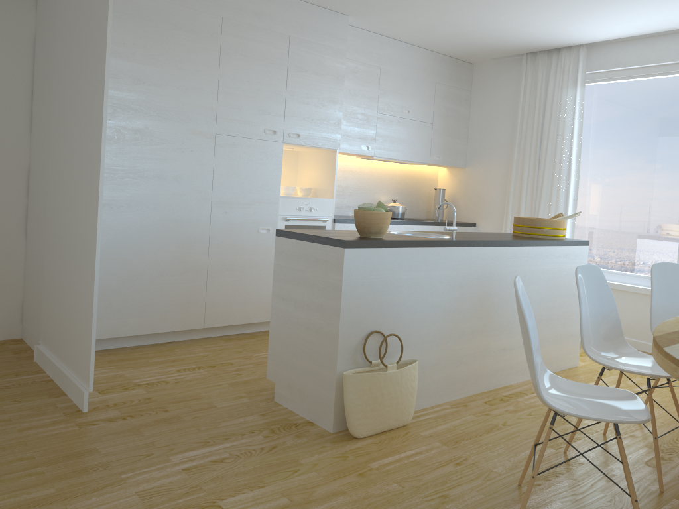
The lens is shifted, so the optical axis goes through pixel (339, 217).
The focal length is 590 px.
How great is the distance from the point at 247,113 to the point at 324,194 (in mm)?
1099

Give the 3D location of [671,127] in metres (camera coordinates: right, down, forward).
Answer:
(2.83, -0.77, 5.01)

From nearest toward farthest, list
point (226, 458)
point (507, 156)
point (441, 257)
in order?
1. point (226, 458)
2. point (441, 257)
3. point (507, 156)

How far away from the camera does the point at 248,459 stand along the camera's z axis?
2.53 meters

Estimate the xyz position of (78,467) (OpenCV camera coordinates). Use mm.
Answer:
(-1050, 1007, 2363)

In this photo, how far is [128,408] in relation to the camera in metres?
3.01

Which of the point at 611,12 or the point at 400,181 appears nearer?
the point at 611,12

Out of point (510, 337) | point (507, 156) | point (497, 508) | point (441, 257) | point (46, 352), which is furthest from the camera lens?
point (507, 156)

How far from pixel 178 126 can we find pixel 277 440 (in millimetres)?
2340

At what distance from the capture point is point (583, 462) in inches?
108

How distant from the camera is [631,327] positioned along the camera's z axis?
5126 mm

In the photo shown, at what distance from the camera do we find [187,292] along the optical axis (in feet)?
14.0

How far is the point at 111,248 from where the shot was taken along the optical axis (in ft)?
12.8

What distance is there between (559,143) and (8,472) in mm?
5030

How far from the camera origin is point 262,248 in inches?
183

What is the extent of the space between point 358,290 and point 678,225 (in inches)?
136

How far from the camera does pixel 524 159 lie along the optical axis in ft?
19.3

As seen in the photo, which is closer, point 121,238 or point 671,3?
point 121,238

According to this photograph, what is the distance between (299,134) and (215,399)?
92.1 inches

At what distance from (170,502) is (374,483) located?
31.8 inches

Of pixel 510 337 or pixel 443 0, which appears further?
pixel 443 0

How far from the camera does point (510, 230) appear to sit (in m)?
6.00

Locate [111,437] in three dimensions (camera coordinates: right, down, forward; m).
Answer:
(-1.03, 1.00, 2.66)
